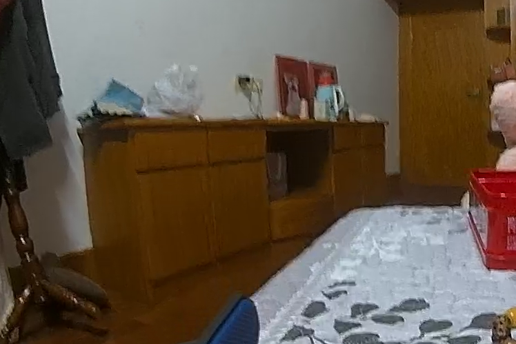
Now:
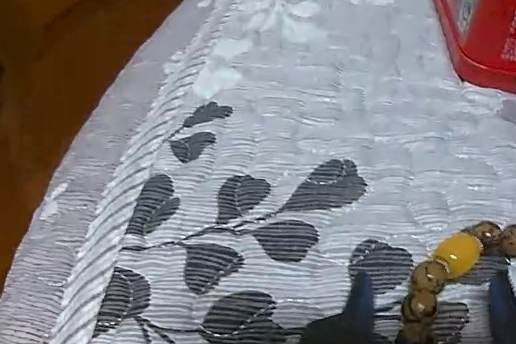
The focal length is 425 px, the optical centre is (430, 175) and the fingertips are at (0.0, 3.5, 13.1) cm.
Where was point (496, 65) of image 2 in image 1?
[506, 254]
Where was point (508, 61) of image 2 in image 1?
[512, 251]
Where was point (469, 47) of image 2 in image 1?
[489, 248]
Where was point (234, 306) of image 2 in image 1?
[359, 336]
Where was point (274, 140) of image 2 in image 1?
[380, 292]
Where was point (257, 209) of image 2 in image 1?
[371, 312]
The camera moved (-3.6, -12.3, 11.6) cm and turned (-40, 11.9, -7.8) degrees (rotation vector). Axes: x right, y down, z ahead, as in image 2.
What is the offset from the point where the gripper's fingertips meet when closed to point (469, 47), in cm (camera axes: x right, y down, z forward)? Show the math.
In image 1: (489, 248)
Lens distortion: small
Corrected for the turn = (489, 248) rotated by (40, -11.9, 7.8) degrees = (410, -70)
Shift in y = -70 - 47 = -117 px
Pixels from centre = -70 - 175 = -245 px
Depth = (focal length · move down - pixels from centre · move ahead) / shift = (425 · (-12.3) - (-245) · 11.6) / (-117) = (-5227.5 - (-2842)) / (-117) = -2385.5 / (-117) = 20.4 cm
Right of the camera ≈ 1.9 cm
Down from the camera ≈ -6.4 cm
From the fingertips = (right, down, depth) - fingertips = (1.9, -6.4, 20.4) - (0.0, 3.5, 13.1) = (1.9, -9.9, 7.3) cm
Between the fingers? no
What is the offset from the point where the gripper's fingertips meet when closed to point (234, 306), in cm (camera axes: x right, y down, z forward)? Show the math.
In image 1: (359, 336)
Lens distortion: significant, but it mostly cancels in the depth
Corrected for the turn = (359, 336) rotated by (40, -11.9, 7.8) degrees = (259, 8)
Shift in y = 8 - 306 = -298 px
Pixels from centre = 8 - 175 = -167 px
Depth = (focal length · move down - pixels from centre · move ahead) / shift = (425 · (-12.3) - (-167) · 11.6) / (-298) = (-5227.5 - (-1937.2)) / (-298) = -3290.3 / (-298) = 11.0 cm
Right of the camera ≈ -5.7 cm
Down from the camera ≈ 3.8 cm
From the fingertips = (right, down, depth) - fingertips = (-5.7, 3.8, 11.0) - (0.0, 3.5, 13.1) = (-5.7, 0.3, -2.1) cm
Between the fingers? no
